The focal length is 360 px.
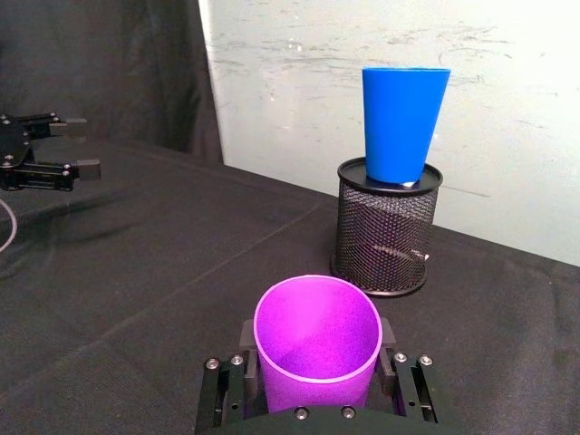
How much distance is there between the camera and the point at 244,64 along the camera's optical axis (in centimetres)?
89.6

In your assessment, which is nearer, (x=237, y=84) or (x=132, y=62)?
(x=132, y=62)

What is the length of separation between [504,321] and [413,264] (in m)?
0.079

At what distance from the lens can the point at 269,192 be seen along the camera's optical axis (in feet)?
1.692

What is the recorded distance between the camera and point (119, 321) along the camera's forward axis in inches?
10.85

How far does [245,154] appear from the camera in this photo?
3.323 ft

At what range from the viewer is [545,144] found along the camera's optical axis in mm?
541

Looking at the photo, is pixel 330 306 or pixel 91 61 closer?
pixel 330 306

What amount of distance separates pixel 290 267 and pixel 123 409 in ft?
0.583

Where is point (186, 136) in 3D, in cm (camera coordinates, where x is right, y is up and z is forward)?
(-28.4, 22.6, 98.0)

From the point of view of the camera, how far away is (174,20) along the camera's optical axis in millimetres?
864

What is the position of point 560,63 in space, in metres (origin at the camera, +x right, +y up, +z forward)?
(0.380, 0.217, 0.496)

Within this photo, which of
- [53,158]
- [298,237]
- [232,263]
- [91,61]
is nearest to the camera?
[232,263]

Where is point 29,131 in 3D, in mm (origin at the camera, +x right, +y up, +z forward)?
(-259, 86, 352)

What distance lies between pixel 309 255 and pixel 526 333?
192 millimetres

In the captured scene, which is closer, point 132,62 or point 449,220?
point 449,220

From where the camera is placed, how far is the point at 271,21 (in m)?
0.795

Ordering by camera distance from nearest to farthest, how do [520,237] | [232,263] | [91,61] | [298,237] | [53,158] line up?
[232,263] → [298,237] → [520,237] → [53,158] → [91,61]

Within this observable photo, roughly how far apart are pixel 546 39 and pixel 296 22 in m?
0.459

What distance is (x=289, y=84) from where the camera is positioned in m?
0.822

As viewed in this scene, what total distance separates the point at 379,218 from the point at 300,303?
0.130 meters

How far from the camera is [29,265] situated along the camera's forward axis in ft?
1.136

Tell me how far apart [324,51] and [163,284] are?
0.608m
